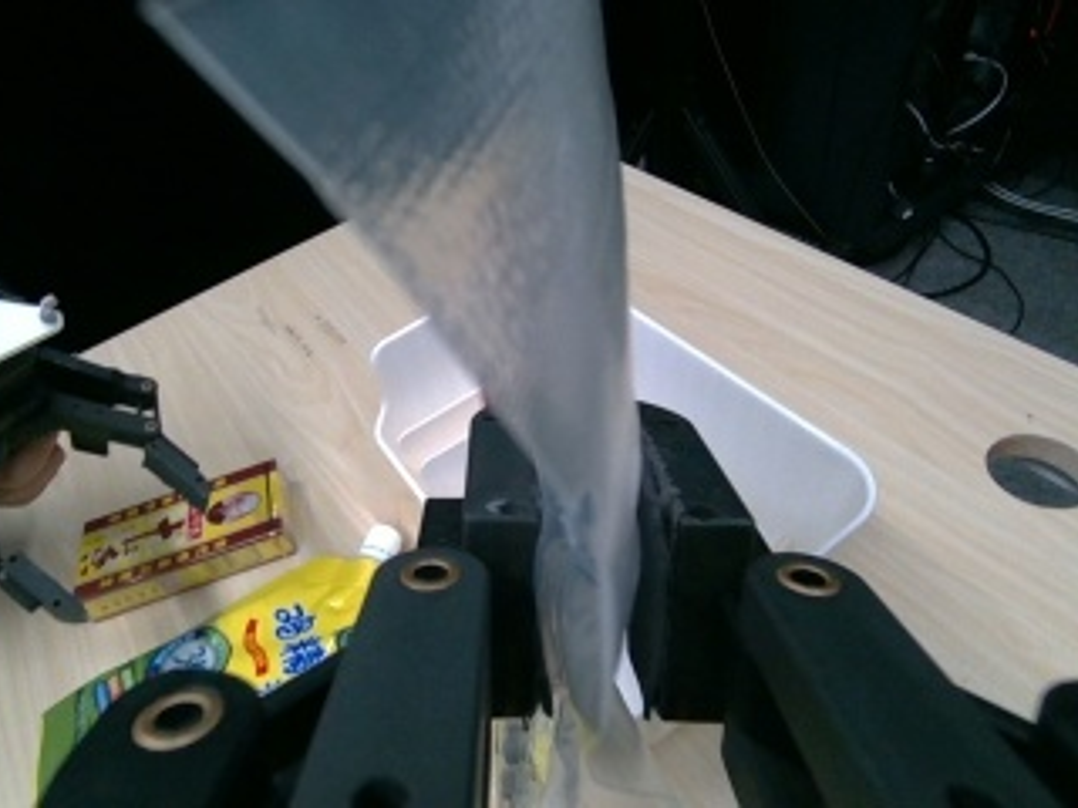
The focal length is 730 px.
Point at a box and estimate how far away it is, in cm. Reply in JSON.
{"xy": [163, 547], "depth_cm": 41.6}
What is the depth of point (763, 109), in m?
1.509
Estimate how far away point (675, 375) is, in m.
0.371
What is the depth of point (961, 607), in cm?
33.6
